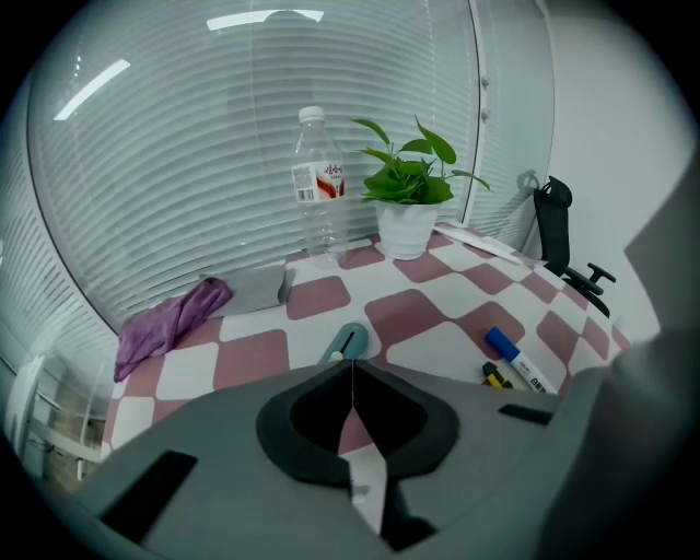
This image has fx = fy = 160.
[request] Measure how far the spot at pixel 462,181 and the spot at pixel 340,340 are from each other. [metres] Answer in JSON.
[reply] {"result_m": 0.565}
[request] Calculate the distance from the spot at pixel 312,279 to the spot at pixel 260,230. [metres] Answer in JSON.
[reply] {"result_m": 0.155}
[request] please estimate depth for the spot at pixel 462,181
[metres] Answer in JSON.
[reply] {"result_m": 0.405}
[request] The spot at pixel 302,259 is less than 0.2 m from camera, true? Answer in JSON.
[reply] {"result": false}
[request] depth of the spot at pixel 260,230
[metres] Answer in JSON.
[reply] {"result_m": 0.292}
